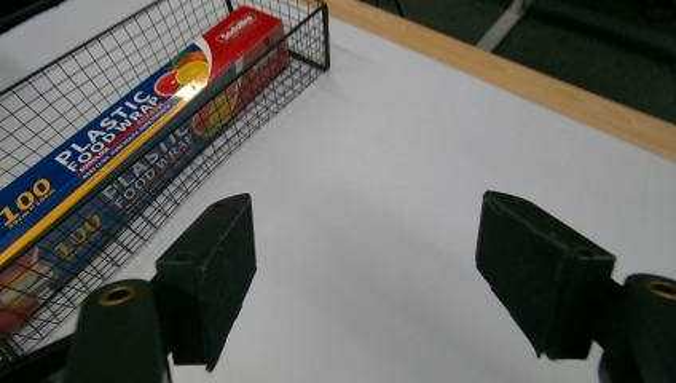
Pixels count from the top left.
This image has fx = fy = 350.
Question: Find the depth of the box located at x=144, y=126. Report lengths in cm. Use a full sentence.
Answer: In this image, the depth of the box located at x=144, y=126 is roughly 27.0cm.

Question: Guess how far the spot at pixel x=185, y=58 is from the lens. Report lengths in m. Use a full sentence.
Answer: The estimated depth of the spot at pixel x=185, y=58 from the camera is 0.313m.

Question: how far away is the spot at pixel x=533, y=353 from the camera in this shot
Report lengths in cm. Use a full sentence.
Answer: In camera coordinates, the spot at pixel x=533, y=353 has a depth of 24.7cm.

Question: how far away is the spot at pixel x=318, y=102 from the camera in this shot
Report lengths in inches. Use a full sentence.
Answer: Measured from the camera, the spot at pixel x=318, y=102 is 14.3in away.

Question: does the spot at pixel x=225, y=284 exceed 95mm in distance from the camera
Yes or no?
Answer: No

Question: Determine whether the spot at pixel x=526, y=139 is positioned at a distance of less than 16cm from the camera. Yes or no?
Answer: No

